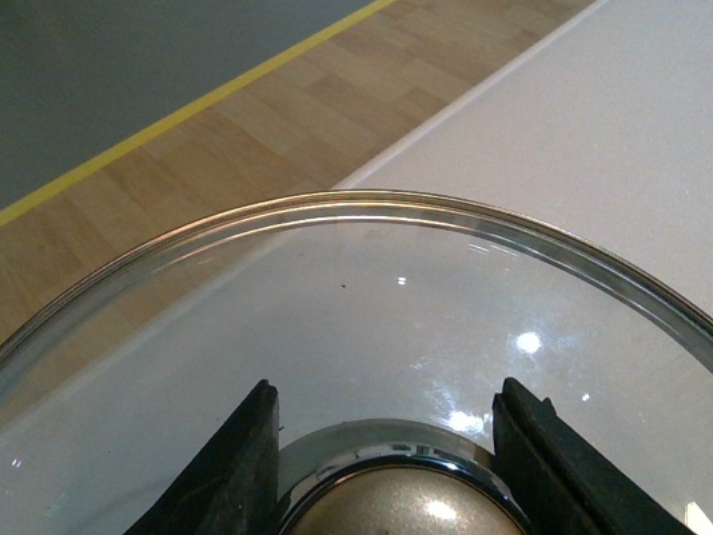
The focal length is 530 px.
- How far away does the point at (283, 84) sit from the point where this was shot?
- 172.0 cm
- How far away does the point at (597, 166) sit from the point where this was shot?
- 32.7 cm
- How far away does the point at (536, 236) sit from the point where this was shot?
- 16.9 cm
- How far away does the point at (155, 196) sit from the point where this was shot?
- 137.9 cm
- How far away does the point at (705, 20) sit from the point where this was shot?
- 42.7 cm
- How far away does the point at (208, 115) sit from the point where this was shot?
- 161.1 cm
